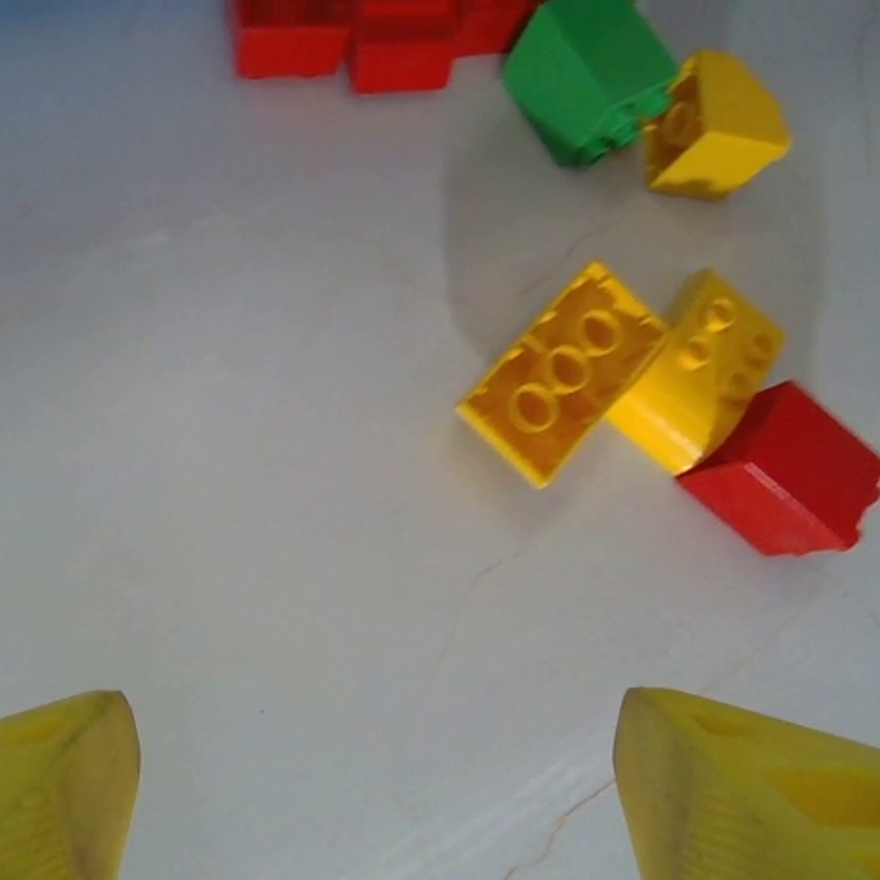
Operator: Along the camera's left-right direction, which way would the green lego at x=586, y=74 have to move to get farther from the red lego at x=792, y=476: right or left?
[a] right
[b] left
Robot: [b] left
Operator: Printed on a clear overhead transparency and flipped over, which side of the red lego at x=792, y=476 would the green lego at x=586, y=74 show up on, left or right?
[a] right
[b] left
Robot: [a] right
